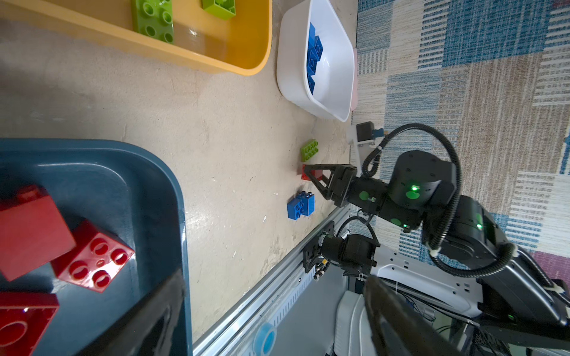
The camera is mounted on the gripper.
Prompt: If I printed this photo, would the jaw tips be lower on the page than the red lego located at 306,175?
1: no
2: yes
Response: 2

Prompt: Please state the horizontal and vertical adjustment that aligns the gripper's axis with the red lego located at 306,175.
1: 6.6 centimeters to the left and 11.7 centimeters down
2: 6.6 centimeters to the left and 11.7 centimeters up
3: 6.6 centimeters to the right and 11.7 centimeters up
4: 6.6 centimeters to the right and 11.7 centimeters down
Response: 4

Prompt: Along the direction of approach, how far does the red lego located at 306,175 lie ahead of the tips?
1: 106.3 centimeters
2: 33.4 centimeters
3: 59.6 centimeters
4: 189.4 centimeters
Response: 2

